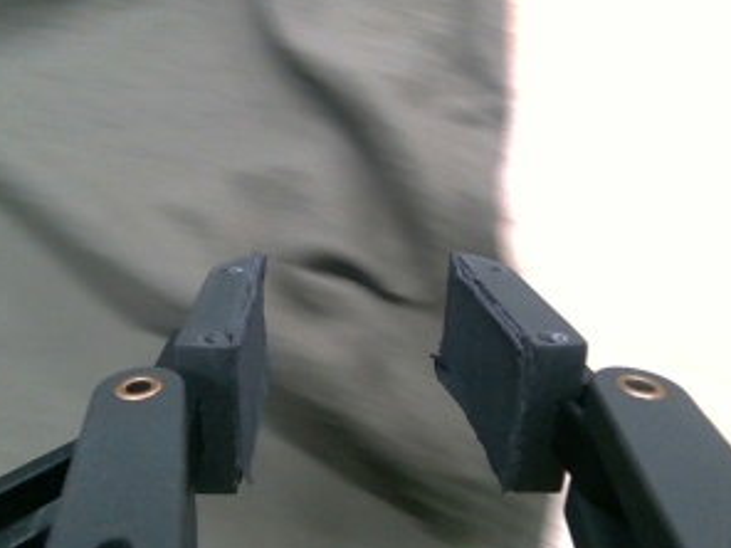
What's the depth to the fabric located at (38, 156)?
Seen from the camera, the fabric located at (38, 156) lies at a depth of 17.9 cm.
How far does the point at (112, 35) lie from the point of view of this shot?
Seen from the camera, the point at (112, 35) lies at a depth of 21.9 cm.
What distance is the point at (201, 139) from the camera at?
The point at (201, 139) lies at roughly 19.2 cm from the camera.
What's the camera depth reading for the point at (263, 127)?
From the lens, the point at (263, 127) is about 19.8 cm away.
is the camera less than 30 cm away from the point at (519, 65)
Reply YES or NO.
YES
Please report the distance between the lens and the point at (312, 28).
The depth of the point at (312, 28) is 23.6 cm.
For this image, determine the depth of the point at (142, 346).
In camera coordinates, the point at (142, 346) has a depth of 14.5 cm.
